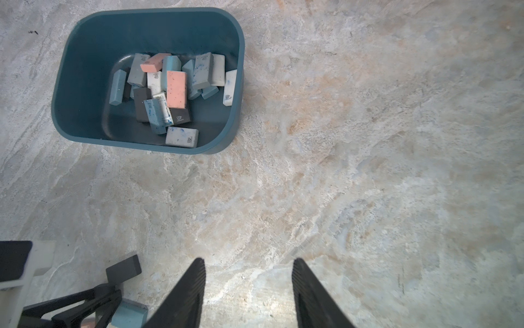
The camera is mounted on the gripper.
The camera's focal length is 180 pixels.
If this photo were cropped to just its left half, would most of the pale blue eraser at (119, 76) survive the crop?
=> yes
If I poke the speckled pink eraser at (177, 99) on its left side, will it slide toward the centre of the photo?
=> yes
